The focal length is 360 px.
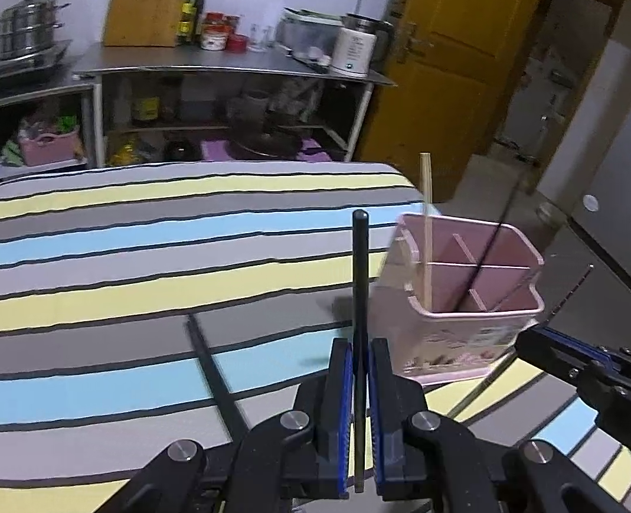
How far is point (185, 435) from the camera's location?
260 mm

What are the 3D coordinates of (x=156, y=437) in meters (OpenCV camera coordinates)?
(-0.135, 0.146, 0.251)

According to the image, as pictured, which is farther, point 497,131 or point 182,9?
point 497,131

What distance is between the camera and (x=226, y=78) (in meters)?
1.374

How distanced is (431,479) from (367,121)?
5.398 feet

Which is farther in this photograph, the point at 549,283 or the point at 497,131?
the point at 497,131

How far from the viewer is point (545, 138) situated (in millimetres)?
3151

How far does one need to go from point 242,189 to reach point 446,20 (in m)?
1.364

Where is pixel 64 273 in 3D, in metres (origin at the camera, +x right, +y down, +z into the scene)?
(-0.292, 0.019, 0.346)

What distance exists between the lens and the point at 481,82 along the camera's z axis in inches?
63.45

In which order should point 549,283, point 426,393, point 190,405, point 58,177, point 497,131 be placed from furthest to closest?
point 497,131, point 549,283, point 58,177, point 426,393, point 190,405

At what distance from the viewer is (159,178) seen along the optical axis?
521mm

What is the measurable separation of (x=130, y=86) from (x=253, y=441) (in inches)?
58.98

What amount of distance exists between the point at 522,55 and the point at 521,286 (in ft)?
11.075

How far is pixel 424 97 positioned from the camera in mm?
1538

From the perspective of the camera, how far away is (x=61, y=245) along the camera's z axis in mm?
374

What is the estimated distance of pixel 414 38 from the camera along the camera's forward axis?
129.4 cm
